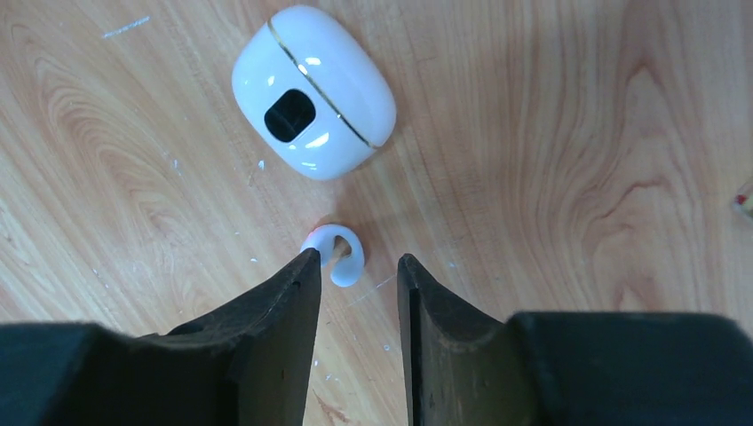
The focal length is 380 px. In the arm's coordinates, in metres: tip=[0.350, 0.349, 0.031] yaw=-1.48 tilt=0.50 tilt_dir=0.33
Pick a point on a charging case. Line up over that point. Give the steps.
Charging case: at (312, 93)
Going straight down, the gripper lands at: (362, 243)
Gap right in the image ≈ -0.010 m
Gap up in the image ≈ 0.062 m
Image right, in the arm's axes = (cos(yaw), sin(yaw)) = (cos(-1.48), sin(-1.48)) = (0.091, -0.996)
Image up, in the arm's axes = (-sin(yaw), cos(yaw)) = (0.996, 0.091)
Move = gap right × image right + gap up × image up = -0.010 × (0.091, -0.996) + 0.062 × (0.996, 0.091) = (0.061, 0.016) m
Target = tip + move = (0.350, 0.349) + (0.061, 0.016) = (0.411, 0.365) m
Length of the move = √(0.061² + 0.016²) = 0.063 m
Already lined up (within 0.02 m)? 0.063 ≥ 0.02, so no
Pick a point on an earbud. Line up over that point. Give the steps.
Earbud: at (346, 274)
Going straight down, the gripper lands at: (362, 243)
Gap right in the image ≈ -0.007 m
Gap up in the image ≈ -0.014 m
Image right, in the arm's axes = (cos(yaw), sin(yaw)) = (cos(-1.48), sin(-1.48)) = (0.091, -0.996)
Image up, in the arm's axes = (-sin(yaw), cos(yaw)) = (0.996, 0.091)
Move = gap right × image right + gap up × image up = -0.007 × (0.091, -0.996) + (-0.014) × (0.996, 0.091) = (-0.015, 0.006) m
Target = tip + move = (0.350, 0.349) + (-0.015, 0.006) = (0.335, 0.355) m
Length of the move = √((-0.015)² + 0.006²) = 0.016 m
Already lined up (within 0.02 m)? 0.016 < 0.02, so yes
